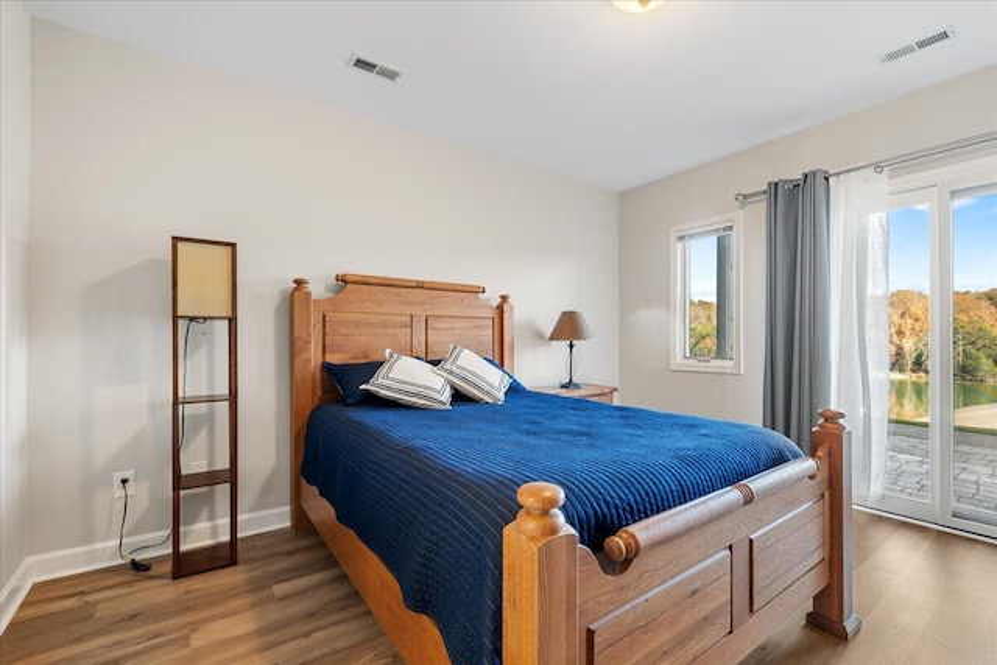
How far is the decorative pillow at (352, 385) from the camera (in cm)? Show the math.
Endpoints: (324, 364), (382, 364)
Actual span ~ 31.6 cm
Span in the image = 382 - 324 = 58 px
Focal length ~ 470 px
Depth = focal length * actual span / span in the image = 470 * 31.6 / 58 = 256.1 cm
